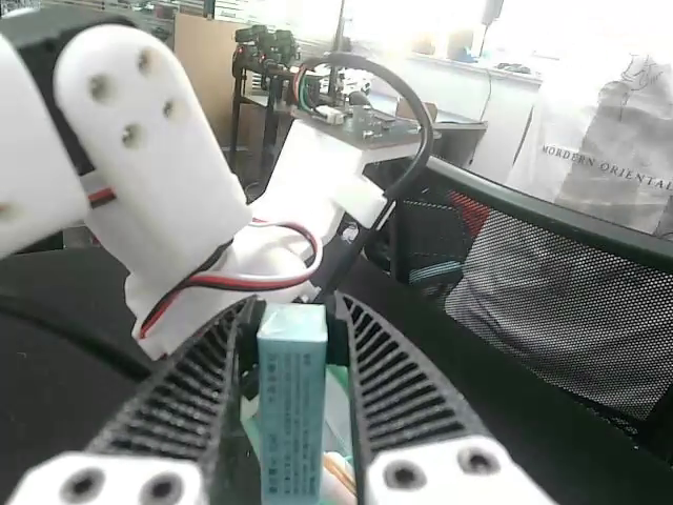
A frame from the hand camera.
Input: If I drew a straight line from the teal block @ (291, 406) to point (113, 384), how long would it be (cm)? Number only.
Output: 30.2
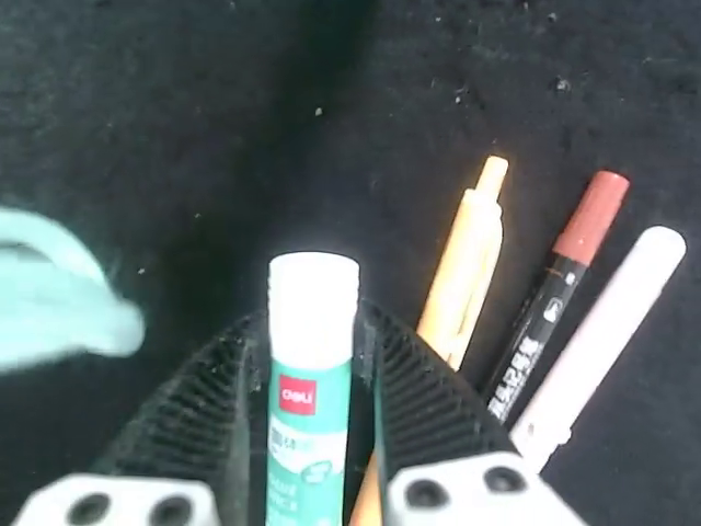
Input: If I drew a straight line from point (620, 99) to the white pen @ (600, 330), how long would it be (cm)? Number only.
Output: 6.3
